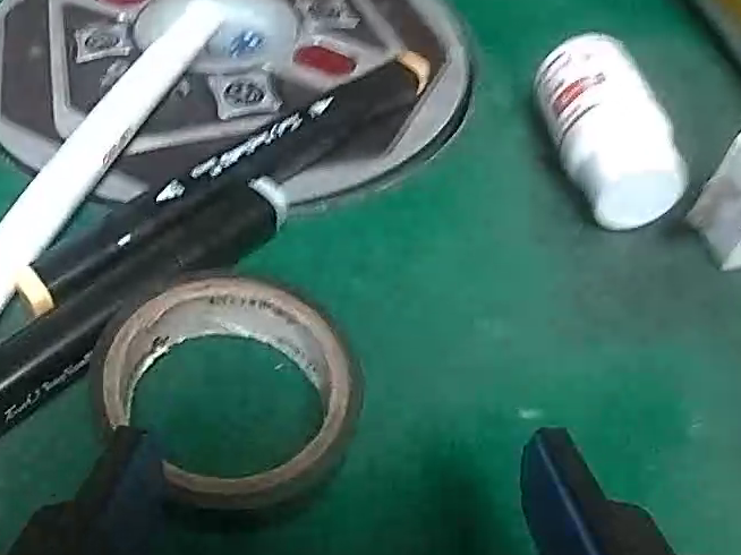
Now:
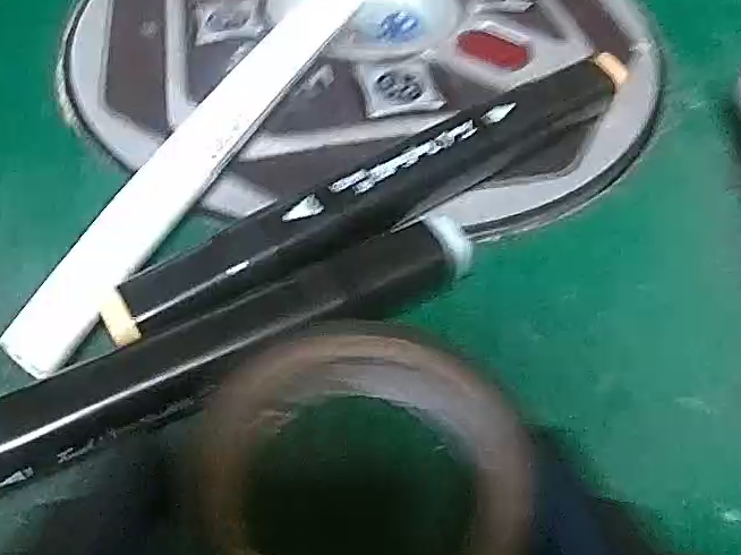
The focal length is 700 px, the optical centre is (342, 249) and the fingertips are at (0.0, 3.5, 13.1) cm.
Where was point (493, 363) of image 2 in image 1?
[322, 299]
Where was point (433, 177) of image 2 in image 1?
[271, 161]
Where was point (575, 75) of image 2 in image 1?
[385, 74]
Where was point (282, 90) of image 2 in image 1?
[154, 100]
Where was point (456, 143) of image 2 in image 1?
[286, 132]
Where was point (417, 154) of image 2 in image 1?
[256, 143]
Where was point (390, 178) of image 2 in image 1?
[236, 163]
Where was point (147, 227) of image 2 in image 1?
[52, 214]
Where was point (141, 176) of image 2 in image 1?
[43, 174]
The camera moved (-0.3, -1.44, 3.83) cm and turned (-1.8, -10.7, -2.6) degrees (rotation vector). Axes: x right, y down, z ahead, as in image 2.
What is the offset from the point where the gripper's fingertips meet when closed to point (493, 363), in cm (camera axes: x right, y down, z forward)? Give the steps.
Match in image 1: (322, 299)
Lens distortion: small
With the camera's turn undone = (322, 299) rotated by (1.8, 10.7, 2.6) degrees = (452, 279)
Shift in y = 279 − 363 = -84 px
Pixels from centre = 279 − 249 = 30 px
Depth = (focal length × move down − pixels from centre × move ahead) ÷ shift = (700 × (-1.44) − 30 × 3.83) ÷ (-84) = (-1008 − 114.9) ÷ (-84) = -1122.9 ÷ (-84) = 13.4 cm
Right of the camera = (x − centre x) × depth ÷ focal length = (493 − 342) × 13.4 ÷ 700 = 2.9 cm
Down from the camera = (y − centre y) × depth ÷ focal length = (363 − 249) × 13.4 ÷ 700 = 2.2 cm
Offset = (right, down, depth) − fingertips = (2.9, 2.2, 13.4) − (0.0, 3.5, 13.1) = (2.9, -1.3, 0.3) cm
Would closing now pinch that exact spot? maybe
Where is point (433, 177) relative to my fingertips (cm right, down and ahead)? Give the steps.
Match in image 1: (271, 161)
Lens distortion: small
With the camera's turn undone = (271, 161) rotated by (1.8, 10.7, 2.6) degrees = (407, 138)
Shift in y = 138 − 177 = -39 px
Pixels from centre = 138 − 249 = -111 px
Depth = (focal length × move down − pixels from centre × move ahead) ÷ shift = (700 × (-1.44) − (-111) × 3.83) ÷ (-39) = (-1008 − (-425.13)) ÷ (-39) = -582.87 ÷ (-39) = 14.9 cm
Right of the camera = (x − centre x) × depth ÷ focal length = (433 − 342) × 14.9 ÷ 700 = 1.9 cm
Down from the camera = (y − centre y) × depth ÷ focal length = (177 − 249) × 14.9 ÷ 700 = -1.5 cm
Offset = (right, down, depth) − fingertips = (1.9, -1.5, 14.9) − (0.0, 3.5, 13.1) = (1.9, -5.0, 1.8) cm
Would closing now pinch that exact spot? no
